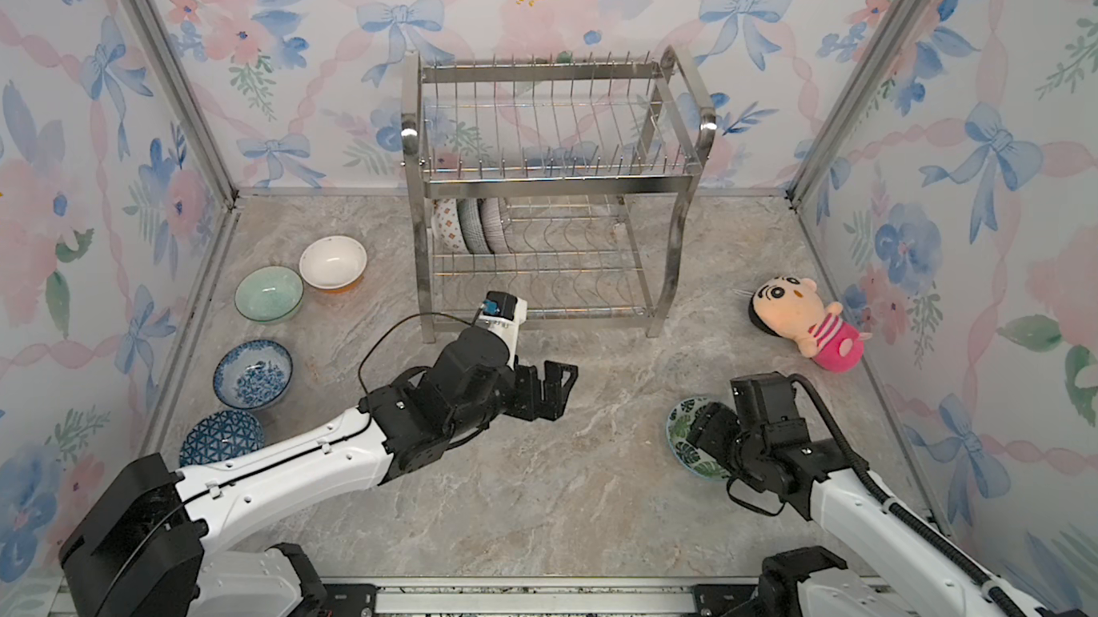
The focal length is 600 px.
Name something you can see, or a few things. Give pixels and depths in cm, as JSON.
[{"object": "pale green bowl", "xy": [266, 294], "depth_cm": 103.9}]
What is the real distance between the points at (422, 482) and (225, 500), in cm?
45.4
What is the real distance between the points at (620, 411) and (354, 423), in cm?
51.7
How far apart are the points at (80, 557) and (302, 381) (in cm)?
52.3
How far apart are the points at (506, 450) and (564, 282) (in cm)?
33.4
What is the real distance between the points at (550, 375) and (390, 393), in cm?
19.4
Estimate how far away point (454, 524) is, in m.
0.831
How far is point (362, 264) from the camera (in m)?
1.051
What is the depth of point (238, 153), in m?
1.192
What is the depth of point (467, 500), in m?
0.849
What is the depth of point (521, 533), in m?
0.819
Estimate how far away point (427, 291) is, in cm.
90.5
